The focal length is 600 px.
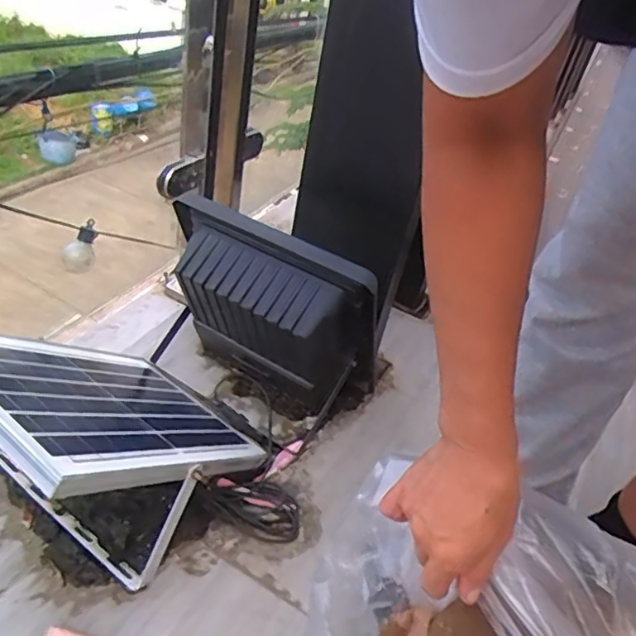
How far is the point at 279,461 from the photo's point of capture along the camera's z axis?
0.707 metres

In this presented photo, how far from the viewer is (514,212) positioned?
1.179 ft

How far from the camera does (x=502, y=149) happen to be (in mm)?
345

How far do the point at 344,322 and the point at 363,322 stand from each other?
39mm

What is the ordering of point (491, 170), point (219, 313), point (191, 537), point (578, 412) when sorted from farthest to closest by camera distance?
point (219, 313)
point (191, 537)
point (578, 412)
point (491, 170)

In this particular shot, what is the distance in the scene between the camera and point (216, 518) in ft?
2.115

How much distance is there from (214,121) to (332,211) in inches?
7.46

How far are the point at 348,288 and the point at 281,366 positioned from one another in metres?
0.158

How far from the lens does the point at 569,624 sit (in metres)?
0.388

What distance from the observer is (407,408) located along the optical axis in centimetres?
83.7

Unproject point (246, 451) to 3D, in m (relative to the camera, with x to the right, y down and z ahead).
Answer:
(-0.081, 0.148, 0.665)

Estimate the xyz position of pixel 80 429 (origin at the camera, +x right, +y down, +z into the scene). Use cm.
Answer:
(-19.6, 9.2, 48.2)

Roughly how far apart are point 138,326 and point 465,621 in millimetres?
581

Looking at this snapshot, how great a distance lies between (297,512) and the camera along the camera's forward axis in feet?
2.179

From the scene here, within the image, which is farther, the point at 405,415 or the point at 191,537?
the point at 405,415

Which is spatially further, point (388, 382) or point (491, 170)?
point (388, 382)

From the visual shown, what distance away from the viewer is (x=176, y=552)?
60.4 centimetres

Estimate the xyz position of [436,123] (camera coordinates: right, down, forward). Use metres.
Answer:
(0.068, -0.112, 0.348)

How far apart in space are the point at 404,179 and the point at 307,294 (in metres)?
0.184

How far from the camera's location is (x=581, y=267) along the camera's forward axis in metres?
0.451

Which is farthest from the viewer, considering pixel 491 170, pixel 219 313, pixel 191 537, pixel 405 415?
pixel 405 415

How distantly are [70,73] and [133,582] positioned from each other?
0.905 metres

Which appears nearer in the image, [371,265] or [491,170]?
[491,170]
